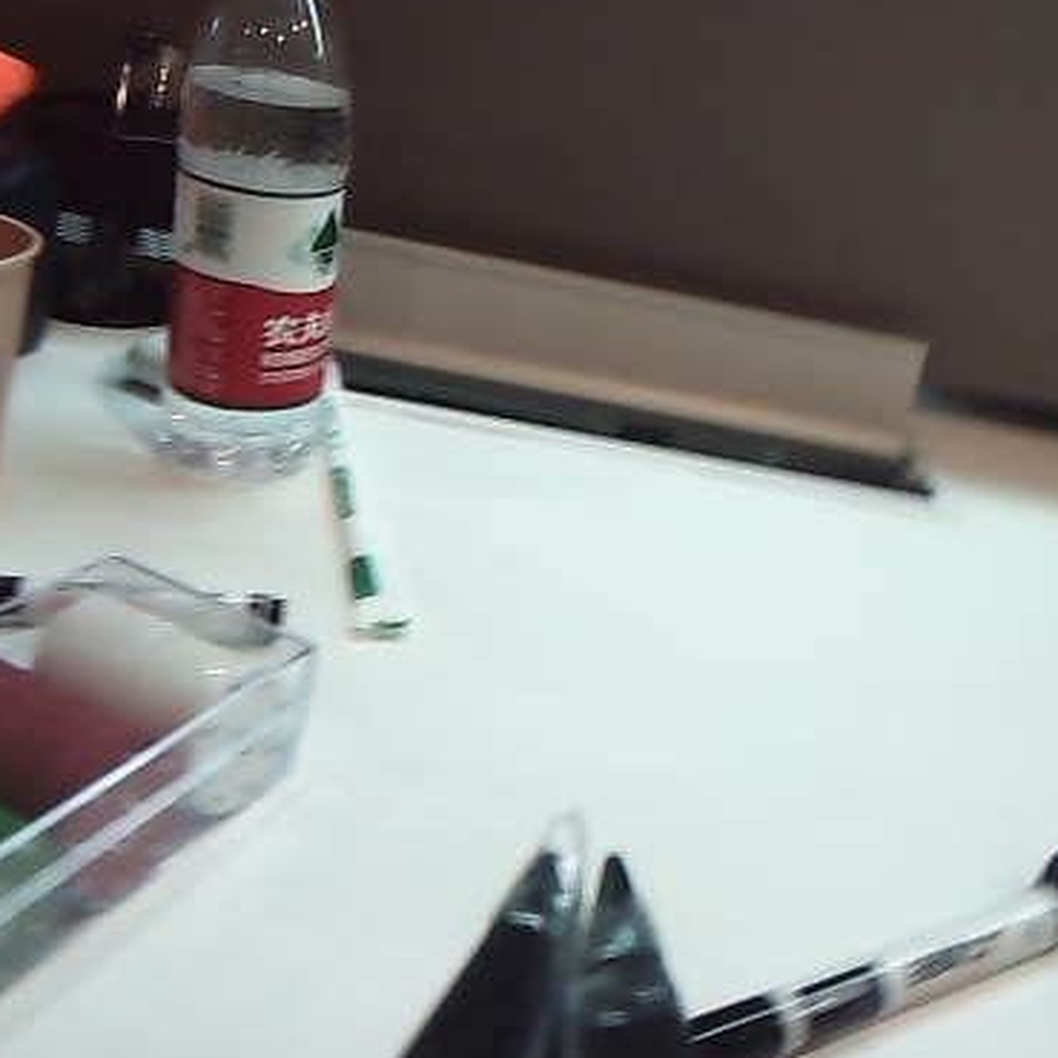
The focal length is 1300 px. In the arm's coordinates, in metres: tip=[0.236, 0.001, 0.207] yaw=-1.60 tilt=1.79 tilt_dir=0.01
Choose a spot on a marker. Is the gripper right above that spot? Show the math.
Marker: at (884, 982)
Where the gripper would land: below the image
Gap right in the image ≈ 0.088 m
Gap up in the image ≈ 0.205 m
Image right, in the arm's axes = (cos(yaw), sin(yaw)) = (cos(-1.60), sin(-1.60)) = (-0.029, -1.000)
Image up, in the arm's axes = (-sin(yaw), cos(yaw)) = (1.000, -0.029)
Move = gap right × image right + gap up × image up = 0.088 × (-0.029, -1.000) + 0.205 × (1.000, -0.029) = (0.202, -0.094) m
New position = tip + move = (0.236, 0.001) + (0.202, -0.094) = (0.438, -0.093) m
Length of the move = √(0.202² + (-0.094)²) = 0.223 m
Lined up (within 0.02 m)? 0.223 ≥ 0.02, so no
